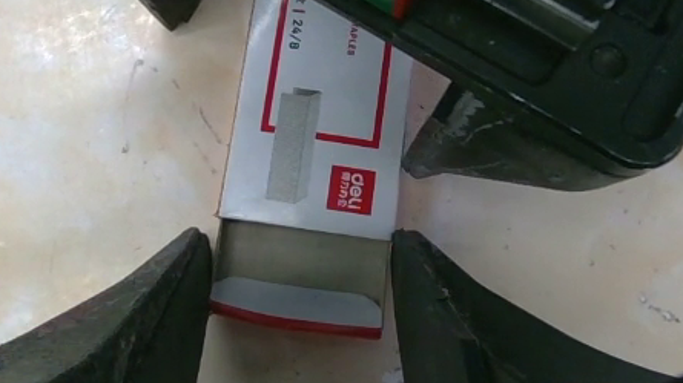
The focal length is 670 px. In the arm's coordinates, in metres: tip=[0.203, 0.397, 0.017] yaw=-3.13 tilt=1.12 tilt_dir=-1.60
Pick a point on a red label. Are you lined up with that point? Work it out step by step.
Red label: pixel (350, 181)
Spot straight below the gripper: (303, 248)
Error right in the picture: about 0.010 m
Error up in the picture: about 0.015 m
Picture right, in the arm's axes = (cos(yaw), sin(yaw)) = (cos(-3.13), sin(-3.13)) = (-1.000, -0.012)
Picture up, in the arm's axes = (-sin(yaw), cos(yaw)) = (0.012, -1.000)
Move = error right * picture right + error up * picture up = 0.010 * (-1.000, -0.012) + 0.015 * (0.012, -1.000) = (-0.010, -0.015) m
New position = tip + move = (0.203, 0.397) + (-0.010, -0.015) = (0.193, 0.382) m
Distance to move = sqrt((-0.010)^2 + (-0.015)^2) = 0.018 m
Lined up (within 0.02 m)? 0.018 < 0.02, so yes
